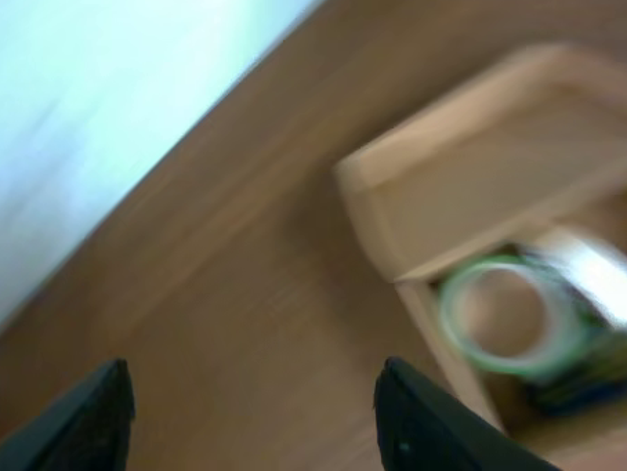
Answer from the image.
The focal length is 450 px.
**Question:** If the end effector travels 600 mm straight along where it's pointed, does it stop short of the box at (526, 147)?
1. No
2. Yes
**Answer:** 1. No

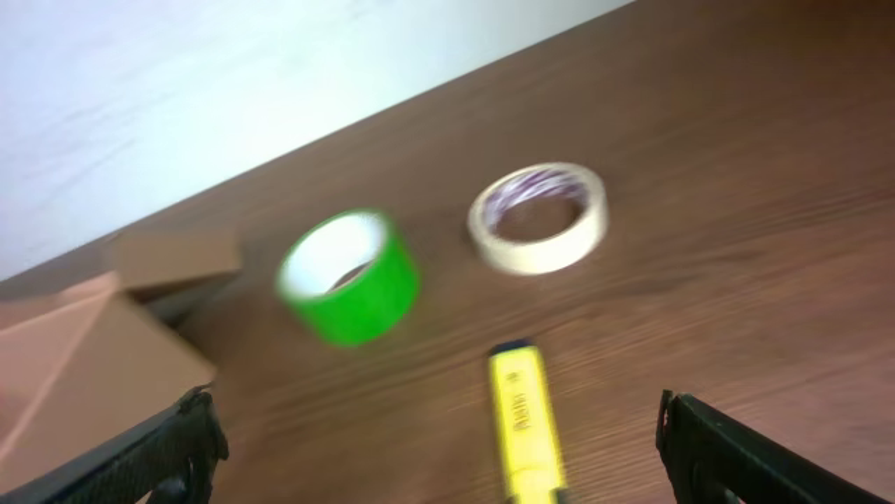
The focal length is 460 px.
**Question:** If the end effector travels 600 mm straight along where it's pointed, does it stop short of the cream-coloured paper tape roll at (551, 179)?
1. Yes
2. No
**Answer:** 2. No

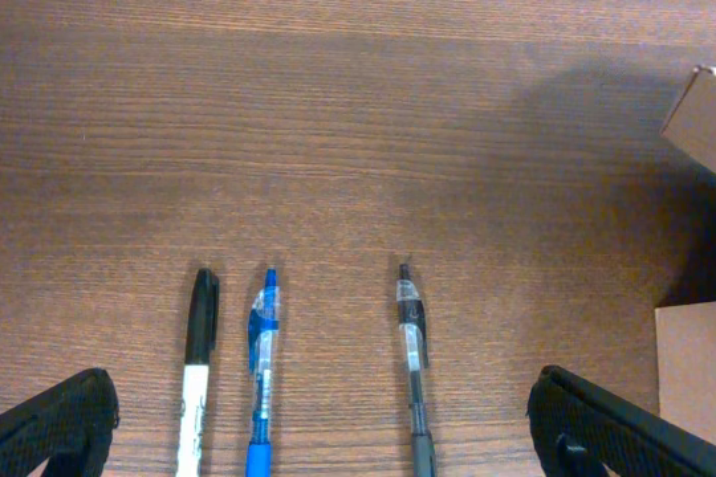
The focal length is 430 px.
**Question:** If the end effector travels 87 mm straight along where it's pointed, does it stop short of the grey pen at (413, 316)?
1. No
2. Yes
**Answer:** 2. Yes

